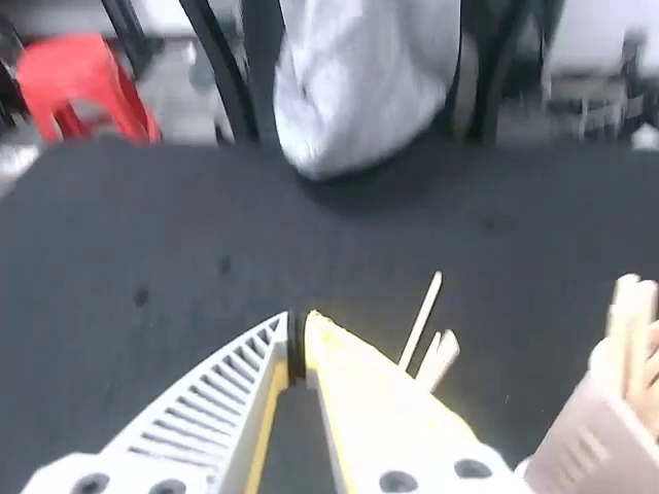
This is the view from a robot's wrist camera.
what depth is the point at (327, 221) at
(a) 0.321 meters
(b) 0.451 meters
=> b
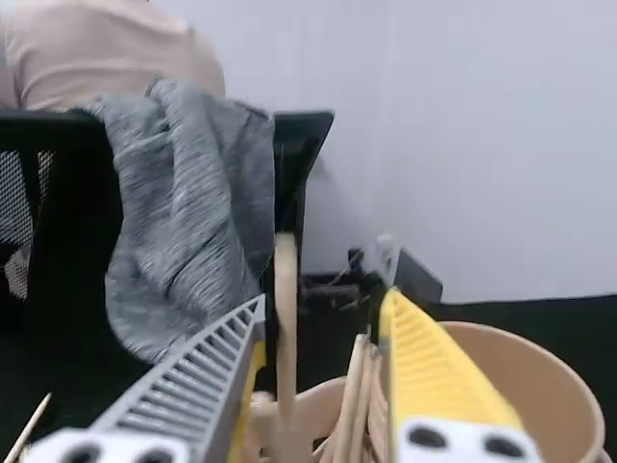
what depth is the wooden chopstick at (283, 318) at
(a) 0.131 meters
(b) 0.214 meters
(c) 0.351 meters
(d) 0.080 meters
=> a
